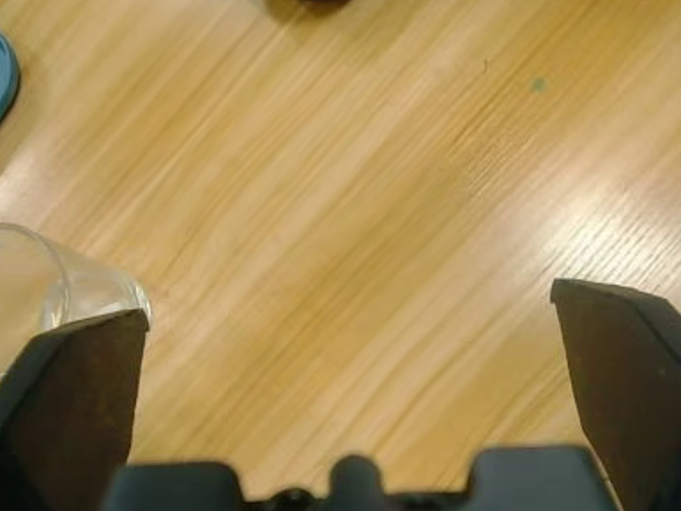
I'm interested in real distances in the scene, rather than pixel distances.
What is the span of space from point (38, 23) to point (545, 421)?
40.4 cm

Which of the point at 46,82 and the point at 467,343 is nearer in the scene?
the point at 467,343

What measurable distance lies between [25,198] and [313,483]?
25.6 centimetres

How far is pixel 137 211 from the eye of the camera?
1.107 ft

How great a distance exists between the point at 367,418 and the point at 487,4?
0.250 m

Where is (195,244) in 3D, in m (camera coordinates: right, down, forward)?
(-0.088, -0.006, 0.327)

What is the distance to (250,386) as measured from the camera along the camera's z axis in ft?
0.997

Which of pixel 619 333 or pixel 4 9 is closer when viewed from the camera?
pixel 619 333

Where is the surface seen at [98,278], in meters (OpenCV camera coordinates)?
(-0.126, 0.012, 0.277)

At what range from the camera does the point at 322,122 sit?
332 mm

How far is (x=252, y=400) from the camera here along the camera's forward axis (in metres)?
0.302

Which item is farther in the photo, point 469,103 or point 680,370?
point 469,103

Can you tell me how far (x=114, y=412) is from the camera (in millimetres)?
104

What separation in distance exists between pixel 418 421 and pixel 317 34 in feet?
0.782

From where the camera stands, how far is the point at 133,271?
1.081 ft

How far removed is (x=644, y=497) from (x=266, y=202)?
0.895 feet

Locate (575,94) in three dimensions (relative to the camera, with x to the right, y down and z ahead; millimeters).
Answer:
(133, -89, 312)

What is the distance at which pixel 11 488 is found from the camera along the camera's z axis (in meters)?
0.073

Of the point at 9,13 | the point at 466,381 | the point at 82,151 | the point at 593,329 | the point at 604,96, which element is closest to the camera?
the point at 593,329

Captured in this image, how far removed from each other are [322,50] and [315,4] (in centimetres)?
2.9

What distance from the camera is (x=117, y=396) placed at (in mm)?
106

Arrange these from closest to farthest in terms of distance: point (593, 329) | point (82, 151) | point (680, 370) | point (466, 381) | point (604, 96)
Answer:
point (680, 370)
point (593, 329)
point (466, 381)
point (604, 96)
point (82, 151)

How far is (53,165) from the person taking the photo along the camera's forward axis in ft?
1.155
